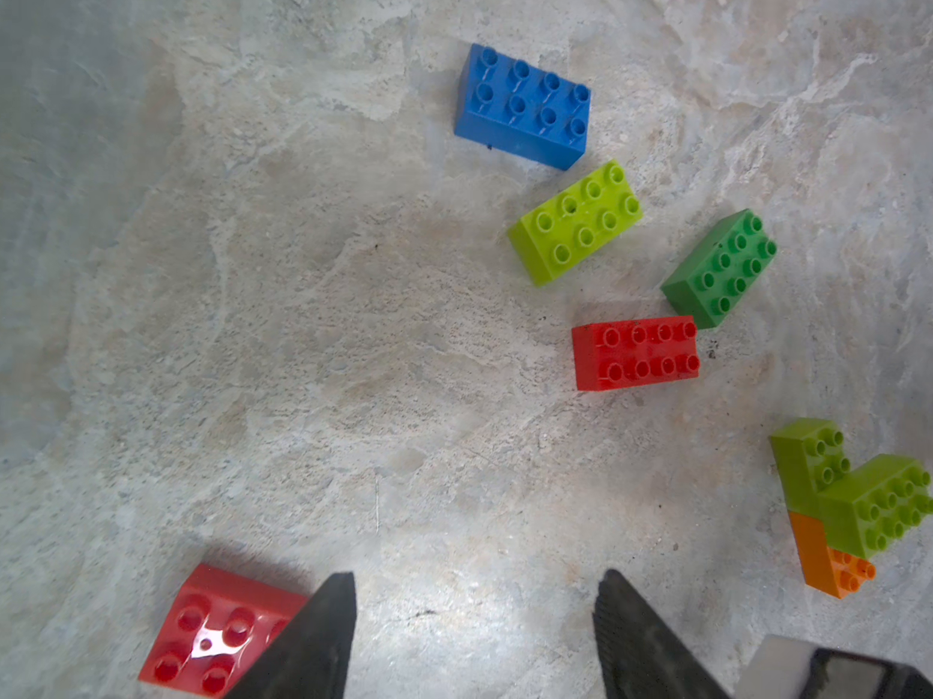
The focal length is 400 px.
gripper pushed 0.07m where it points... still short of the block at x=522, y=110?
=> Yes
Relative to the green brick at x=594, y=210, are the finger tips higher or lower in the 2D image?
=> Lower
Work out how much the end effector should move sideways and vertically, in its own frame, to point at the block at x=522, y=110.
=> 0.021m right, 0.099m up
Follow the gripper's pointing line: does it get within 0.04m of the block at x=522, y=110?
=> No
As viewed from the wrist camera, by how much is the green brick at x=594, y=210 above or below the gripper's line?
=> 0.059m up
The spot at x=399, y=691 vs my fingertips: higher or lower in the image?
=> Lower
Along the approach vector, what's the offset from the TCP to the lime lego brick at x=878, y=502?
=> 0.100m
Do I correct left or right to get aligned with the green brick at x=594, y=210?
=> Right
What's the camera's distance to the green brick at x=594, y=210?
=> 0.196m
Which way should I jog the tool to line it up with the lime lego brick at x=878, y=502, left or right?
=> Right
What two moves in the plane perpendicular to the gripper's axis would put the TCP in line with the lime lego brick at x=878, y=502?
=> 0.220m right, 0.078m down
